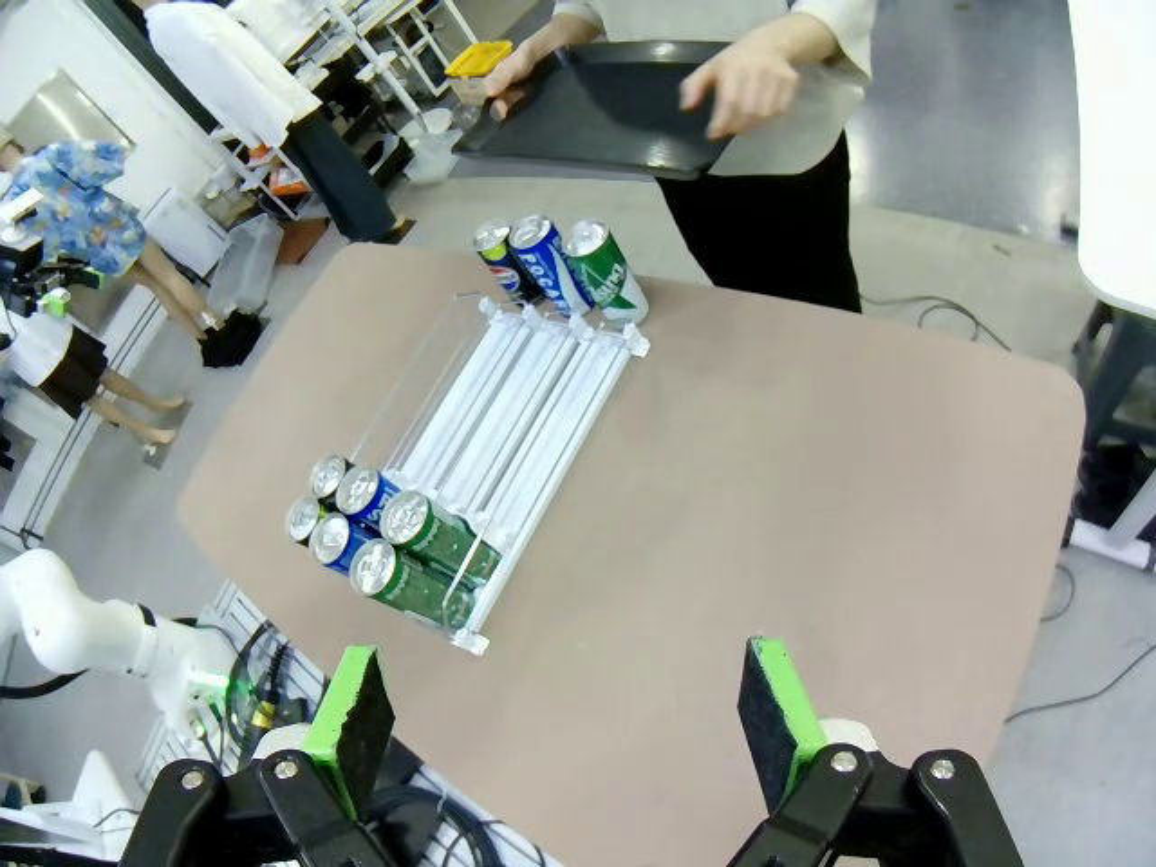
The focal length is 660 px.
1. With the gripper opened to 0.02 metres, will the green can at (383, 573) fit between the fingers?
no
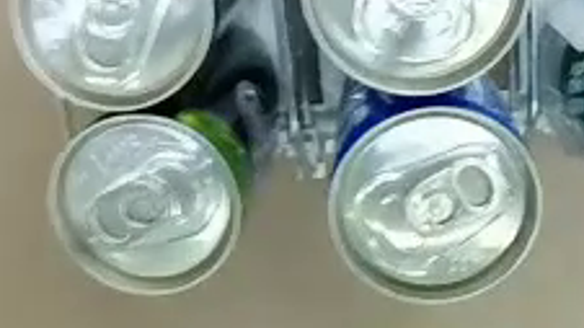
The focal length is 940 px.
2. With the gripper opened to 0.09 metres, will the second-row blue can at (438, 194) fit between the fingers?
yes
